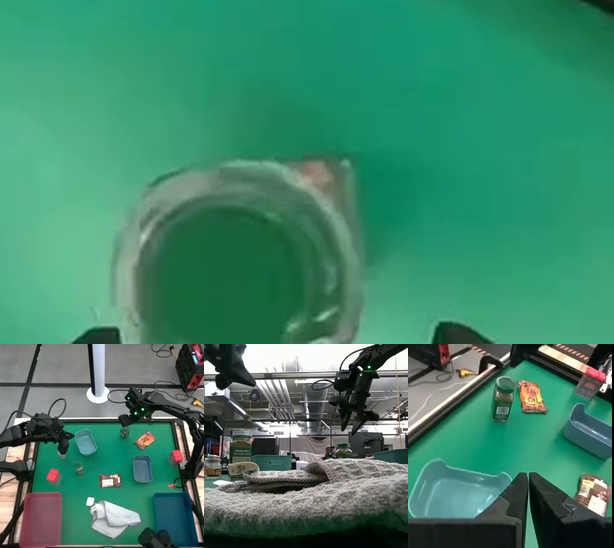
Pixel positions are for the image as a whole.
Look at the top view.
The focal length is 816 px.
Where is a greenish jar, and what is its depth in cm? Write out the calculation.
Location: (238, 278)
Opposite edges: (113, 283), (360, 276)
Size in pixels = √((360 − 113)² + (283 − 276)²) = 247 px
Actual size ≈ 4.7 cm
Distance from the camera = focal length × actual size / size in pixels = 816 × 4.7 / 247 = 15.5 cm
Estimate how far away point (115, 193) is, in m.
0.264
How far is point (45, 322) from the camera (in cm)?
27.4
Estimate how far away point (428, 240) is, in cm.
24.6
